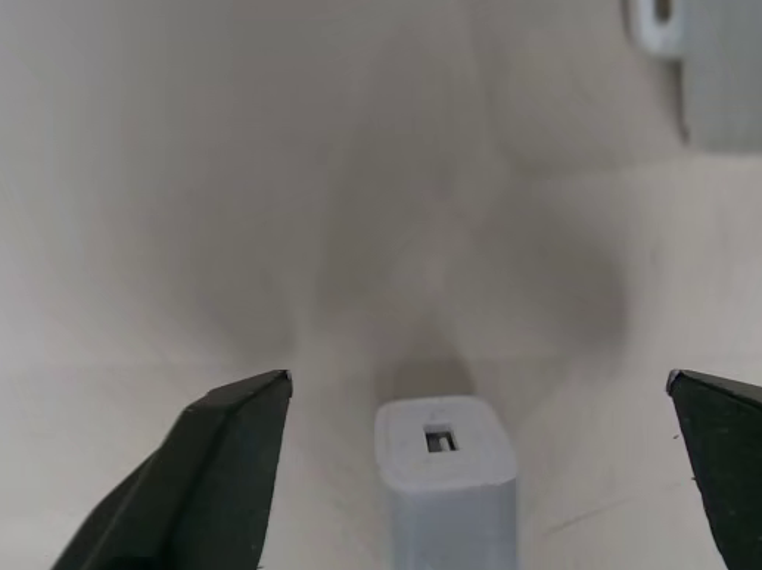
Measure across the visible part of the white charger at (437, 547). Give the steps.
Actual size ≈ 2.0 cm
Edge pixels: (391, 550), (516, 542)
Size in pixels = √((516 − 391)² + (550 − 542)²) = 125 px
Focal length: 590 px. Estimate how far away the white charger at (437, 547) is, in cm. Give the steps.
Distance from the camera = focal length × actual size / size in pixels = 590 × 2.0 / 125 = 9.4 cm
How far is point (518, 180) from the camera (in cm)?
10.4
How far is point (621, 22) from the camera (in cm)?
9.5
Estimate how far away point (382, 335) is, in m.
0.109
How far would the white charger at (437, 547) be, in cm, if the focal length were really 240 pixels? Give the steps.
Distance from the camera = focal length × actual size / size in pixels = 240 × 2.0 / 125 = 3.8 cm
